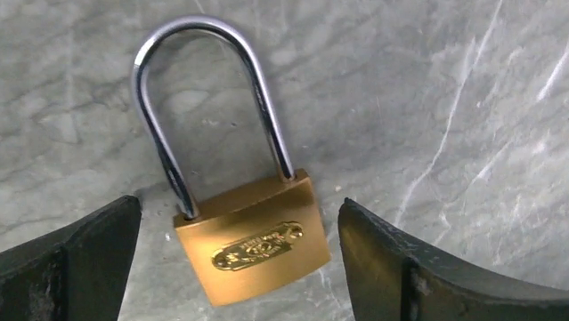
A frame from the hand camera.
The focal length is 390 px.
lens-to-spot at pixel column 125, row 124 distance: 13.7 centimeters
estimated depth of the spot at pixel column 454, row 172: 18.9 centimeters
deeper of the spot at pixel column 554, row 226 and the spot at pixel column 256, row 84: the spot at pixel column 554, row 226
